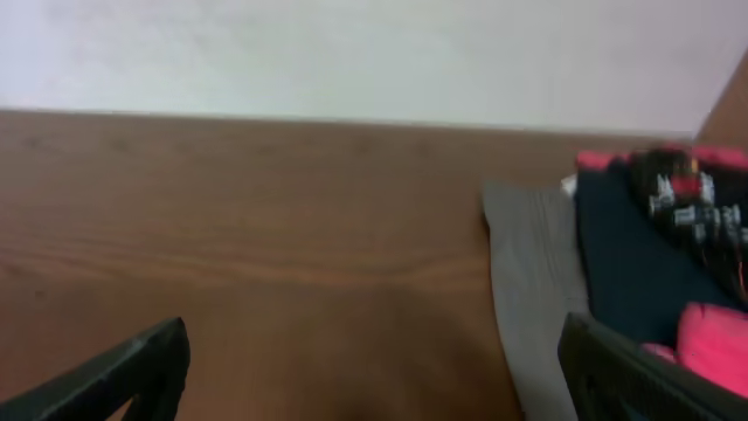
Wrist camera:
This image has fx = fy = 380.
> How far is the cloth at pixel (539,287) displaced sideways from the gripper fingers (centimetres)? Round it. Reply in plain English.
The lateral shift required before the jaws line up with the cloth at pixel (539,287) is 14 cm to the right.
> From the tips of the fingers, how far forward along the approach axis is the black fabric at pixel (645,276) (centimetres)? Round it. Reply in plain English.
Along the gripper's pointing direction, the black fabric at pixel (645,276) lies ahead of the fingertips by 17 cm.
> How far across, left or right, is the black fabric at pixel (645,276) from the jaws (centimetres)? Round it. Reply in plain English.
To line the gripper up with the black fabric at pixel (645,276), it needs to move 21 cm to the right.
